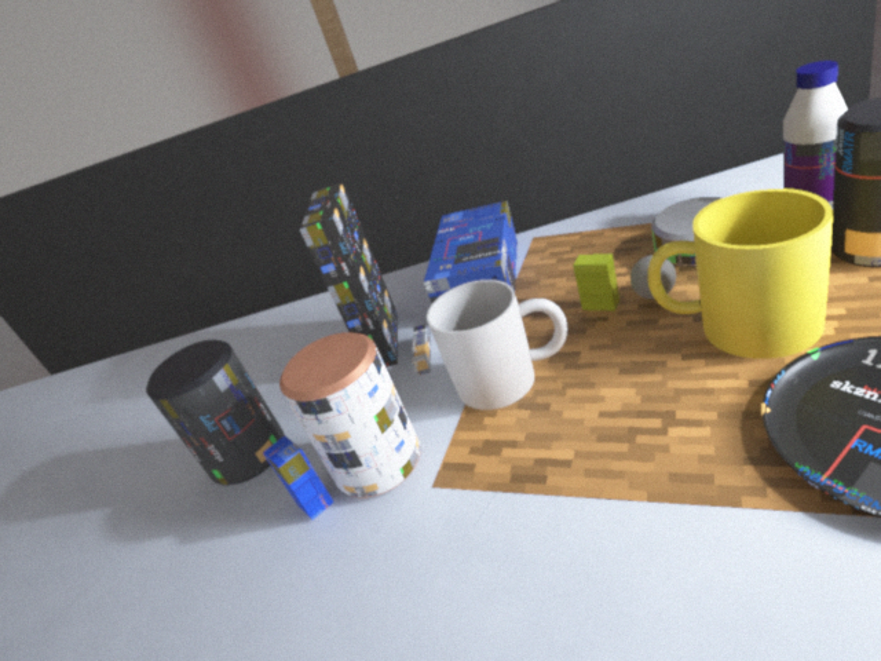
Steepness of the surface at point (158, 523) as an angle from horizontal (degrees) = 0
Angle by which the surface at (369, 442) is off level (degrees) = 90
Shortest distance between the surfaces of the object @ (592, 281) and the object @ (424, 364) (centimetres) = 15.2
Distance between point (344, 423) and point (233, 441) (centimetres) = 13.5
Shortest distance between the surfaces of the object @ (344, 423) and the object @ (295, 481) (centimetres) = 0.9
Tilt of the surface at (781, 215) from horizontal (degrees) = 90
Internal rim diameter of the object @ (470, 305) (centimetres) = 7.0
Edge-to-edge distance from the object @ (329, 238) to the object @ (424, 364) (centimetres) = 2.1
